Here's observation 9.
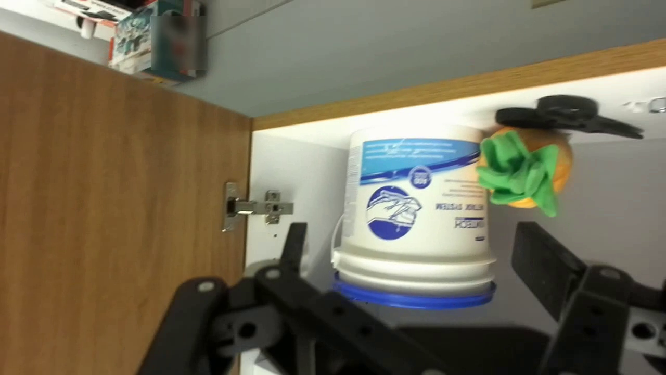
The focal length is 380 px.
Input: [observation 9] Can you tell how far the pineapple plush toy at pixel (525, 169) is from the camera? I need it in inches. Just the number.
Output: 12.2
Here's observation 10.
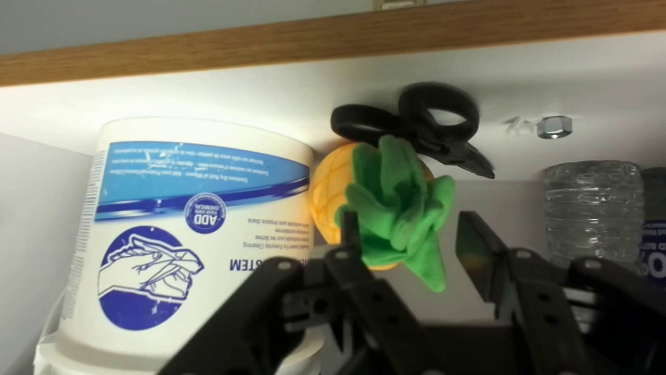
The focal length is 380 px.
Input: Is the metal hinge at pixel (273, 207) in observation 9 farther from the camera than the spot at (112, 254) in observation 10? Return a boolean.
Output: true
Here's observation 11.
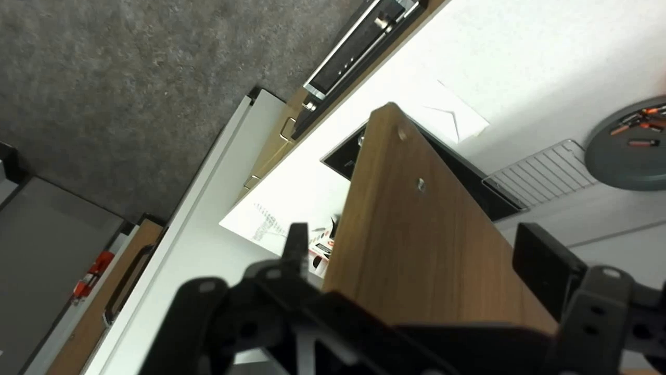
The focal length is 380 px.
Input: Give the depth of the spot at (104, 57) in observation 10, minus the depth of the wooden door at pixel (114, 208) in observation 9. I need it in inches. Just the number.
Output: -5.6
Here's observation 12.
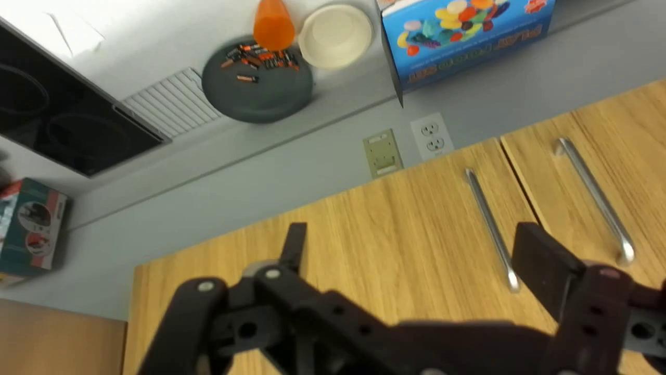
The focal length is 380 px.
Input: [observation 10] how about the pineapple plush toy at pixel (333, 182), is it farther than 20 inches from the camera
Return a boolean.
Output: false
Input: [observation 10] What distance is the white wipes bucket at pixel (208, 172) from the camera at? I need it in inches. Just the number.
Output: 8.8
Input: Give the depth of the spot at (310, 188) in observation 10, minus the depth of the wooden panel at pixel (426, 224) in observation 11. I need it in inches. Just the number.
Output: 1.9
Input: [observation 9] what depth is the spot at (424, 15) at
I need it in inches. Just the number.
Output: 28.7
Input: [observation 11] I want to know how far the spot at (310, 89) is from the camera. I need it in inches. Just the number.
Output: 51.4
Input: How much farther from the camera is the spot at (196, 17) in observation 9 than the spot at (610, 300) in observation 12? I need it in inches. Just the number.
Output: 42.6
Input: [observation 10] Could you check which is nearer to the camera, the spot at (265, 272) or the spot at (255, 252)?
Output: spot at (265, 272)
